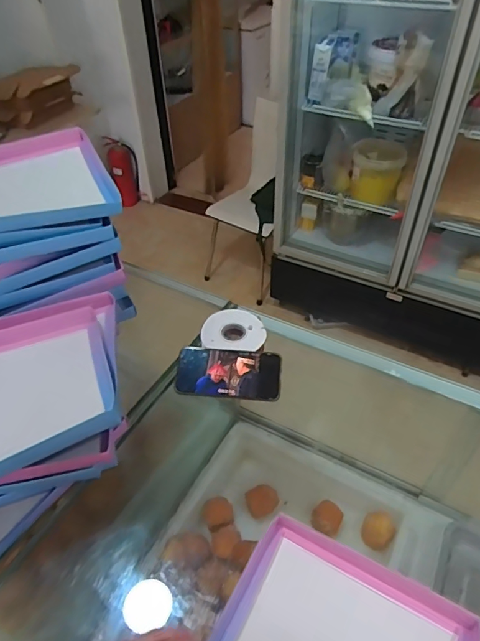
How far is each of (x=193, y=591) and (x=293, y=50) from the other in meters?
1.630

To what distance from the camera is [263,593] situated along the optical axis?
587mm

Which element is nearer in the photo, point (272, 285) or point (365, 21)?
point (365, 21)

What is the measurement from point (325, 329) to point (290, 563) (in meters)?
1.611

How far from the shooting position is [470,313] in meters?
1.772

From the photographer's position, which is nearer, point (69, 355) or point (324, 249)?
point (69, 355)

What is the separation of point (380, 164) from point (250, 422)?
1211 millimetres

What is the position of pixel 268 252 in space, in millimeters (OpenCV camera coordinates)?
(143, -333, 2186)

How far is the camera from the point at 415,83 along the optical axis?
150.8 centimetres

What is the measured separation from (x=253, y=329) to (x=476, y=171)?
1429mm

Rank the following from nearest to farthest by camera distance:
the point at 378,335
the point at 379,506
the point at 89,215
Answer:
the point at 89,215, the point at 379,506, the point at 378,335

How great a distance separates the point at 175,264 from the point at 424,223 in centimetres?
124.3

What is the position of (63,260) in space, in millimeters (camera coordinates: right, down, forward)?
(-269, -91, 675)

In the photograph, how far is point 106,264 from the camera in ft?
2.347

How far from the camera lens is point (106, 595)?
1.637 feet

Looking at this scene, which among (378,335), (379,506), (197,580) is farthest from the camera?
(378,335)

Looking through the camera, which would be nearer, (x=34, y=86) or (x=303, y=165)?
(x=303, y=165)

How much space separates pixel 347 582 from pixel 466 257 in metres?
1.650

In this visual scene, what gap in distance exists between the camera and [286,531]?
528mm

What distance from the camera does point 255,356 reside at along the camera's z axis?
0.701 meters

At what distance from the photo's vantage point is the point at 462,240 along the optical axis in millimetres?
1988

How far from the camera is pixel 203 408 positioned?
36.77 inches

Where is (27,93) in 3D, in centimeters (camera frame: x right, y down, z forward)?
(-104.9, -111.9, 218.8)
